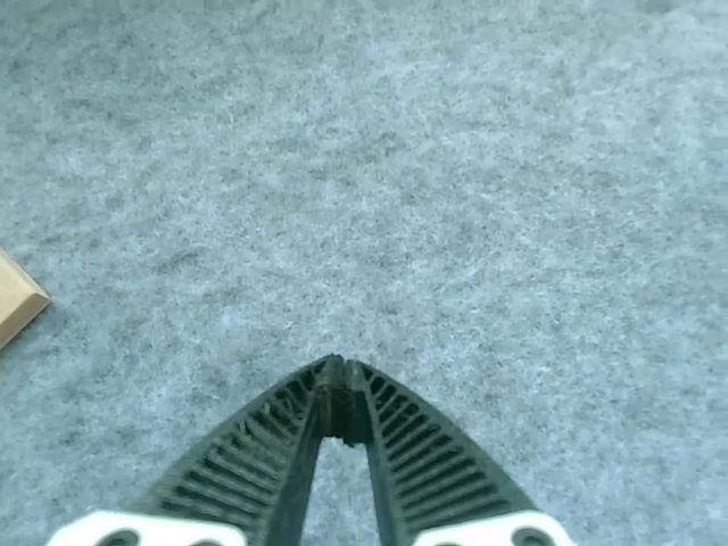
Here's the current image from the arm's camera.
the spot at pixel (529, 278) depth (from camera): 0.162 m.
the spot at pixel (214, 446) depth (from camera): 0.091 m.
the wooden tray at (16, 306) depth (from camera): 0.164 m.
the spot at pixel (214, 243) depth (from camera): 0.176 m.
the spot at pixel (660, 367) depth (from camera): 0.149 m.
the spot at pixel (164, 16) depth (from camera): 0.218 m.
